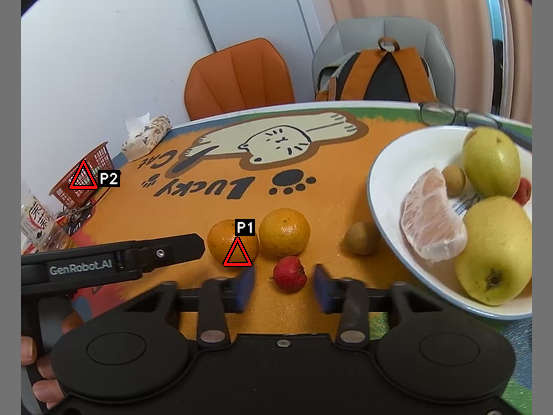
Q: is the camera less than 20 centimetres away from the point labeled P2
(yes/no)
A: no
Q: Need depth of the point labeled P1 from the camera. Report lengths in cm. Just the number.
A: 18.1
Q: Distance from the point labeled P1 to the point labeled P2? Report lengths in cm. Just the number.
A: 59.5
